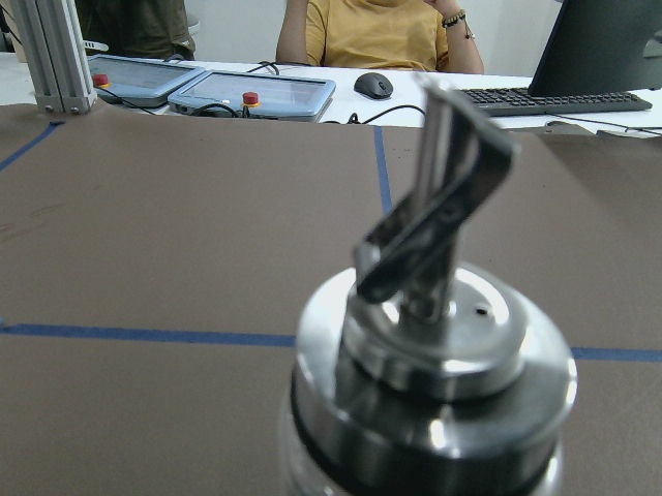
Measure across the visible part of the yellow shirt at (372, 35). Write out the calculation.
Real size: about 41.7 cm
Edge pixels: (306, 35), (445, 35)
Size in the image = 445 - 306 = 139 px
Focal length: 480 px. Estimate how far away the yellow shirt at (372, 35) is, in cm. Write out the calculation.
Depth = focal length * real size / size in the image = 480 * 41.7 / 139 = 144.0 cm
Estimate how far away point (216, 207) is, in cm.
45.2
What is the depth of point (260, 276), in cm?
36.8
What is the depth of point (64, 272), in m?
0.361
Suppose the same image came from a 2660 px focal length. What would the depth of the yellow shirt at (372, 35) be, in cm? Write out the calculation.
Depth = focal length * real size / size in the image = 2660 * 41.7 / 139 = 798.0 cm
